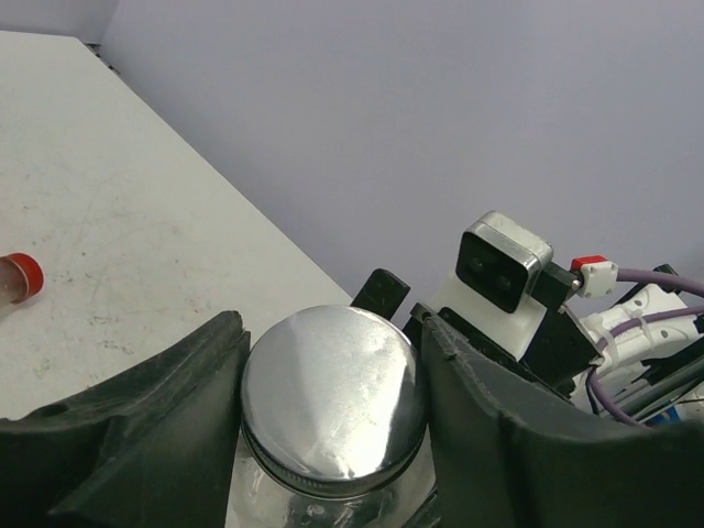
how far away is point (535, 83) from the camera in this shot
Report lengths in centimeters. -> 65.8
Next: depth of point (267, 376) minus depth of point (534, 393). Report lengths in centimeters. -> 3.7
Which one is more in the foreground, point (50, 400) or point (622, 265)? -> point (50, 400)
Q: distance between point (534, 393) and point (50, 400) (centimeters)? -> 41.3
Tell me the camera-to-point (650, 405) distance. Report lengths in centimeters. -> 68.5
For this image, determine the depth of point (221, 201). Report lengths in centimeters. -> 72.3
